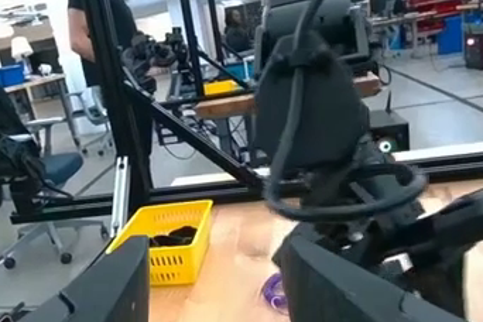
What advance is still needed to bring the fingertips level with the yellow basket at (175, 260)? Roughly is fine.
Around 15 in

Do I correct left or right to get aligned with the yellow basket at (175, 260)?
Left

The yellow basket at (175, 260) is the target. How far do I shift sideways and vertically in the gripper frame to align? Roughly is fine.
Left 1 in; down 9 in

